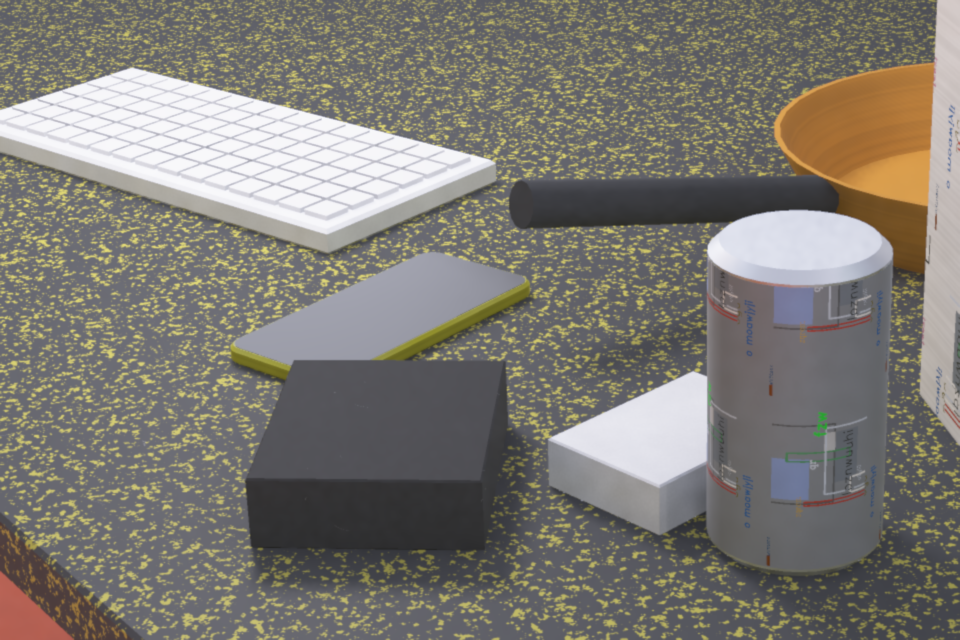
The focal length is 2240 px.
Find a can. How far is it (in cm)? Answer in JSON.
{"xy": [797, 390], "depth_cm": 79.2}
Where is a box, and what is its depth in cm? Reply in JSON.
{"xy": [380, 456], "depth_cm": 86.2}
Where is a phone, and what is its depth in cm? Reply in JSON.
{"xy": [385, 315], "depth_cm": 104.3}
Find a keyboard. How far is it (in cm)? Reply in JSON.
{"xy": [239, 158], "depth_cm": 122.7}
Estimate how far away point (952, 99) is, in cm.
88.6
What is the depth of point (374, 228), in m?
1.157
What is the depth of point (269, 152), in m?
1.234
